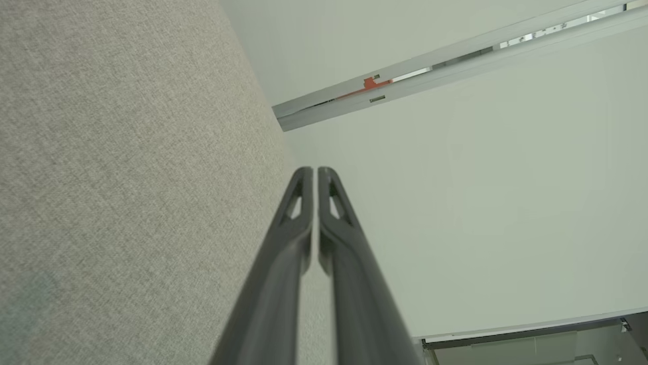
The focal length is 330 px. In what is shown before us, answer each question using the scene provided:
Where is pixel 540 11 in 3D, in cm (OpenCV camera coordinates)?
(40.7, -32.0, 59.7)

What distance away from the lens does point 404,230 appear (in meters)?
0.95

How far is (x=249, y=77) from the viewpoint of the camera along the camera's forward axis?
14.93 inches

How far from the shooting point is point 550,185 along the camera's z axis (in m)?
0.83

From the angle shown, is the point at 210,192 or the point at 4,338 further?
the point at 210,192

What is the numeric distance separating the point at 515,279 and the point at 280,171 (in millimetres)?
976

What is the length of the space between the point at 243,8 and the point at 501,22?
50.6cm

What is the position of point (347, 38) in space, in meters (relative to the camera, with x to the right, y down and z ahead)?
(0.048, -0.295, 0.652)

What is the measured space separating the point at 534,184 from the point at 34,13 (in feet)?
3.16

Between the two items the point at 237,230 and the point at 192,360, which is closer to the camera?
the point at 192,360

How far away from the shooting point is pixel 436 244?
3.204 ft

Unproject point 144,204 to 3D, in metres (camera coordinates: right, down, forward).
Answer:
(-0.105, 0.013, 0.184)

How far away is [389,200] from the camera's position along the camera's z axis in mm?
891

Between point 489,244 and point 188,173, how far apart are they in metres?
0.95

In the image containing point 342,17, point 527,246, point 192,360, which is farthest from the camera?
point 527,246

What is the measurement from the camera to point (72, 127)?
0.497ft

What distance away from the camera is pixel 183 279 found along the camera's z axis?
0.20 metres

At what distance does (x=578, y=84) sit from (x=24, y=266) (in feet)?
2.91

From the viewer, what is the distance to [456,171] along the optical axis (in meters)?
0.82

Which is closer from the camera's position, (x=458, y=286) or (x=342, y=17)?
(x=342, y=17)

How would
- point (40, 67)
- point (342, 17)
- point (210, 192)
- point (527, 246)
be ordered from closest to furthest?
point (40, 67)
point (210, 192)
point (342, 17)
point (527, 246)

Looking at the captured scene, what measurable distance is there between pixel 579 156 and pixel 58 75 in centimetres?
96.2

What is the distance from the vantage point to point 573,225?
0.90 m
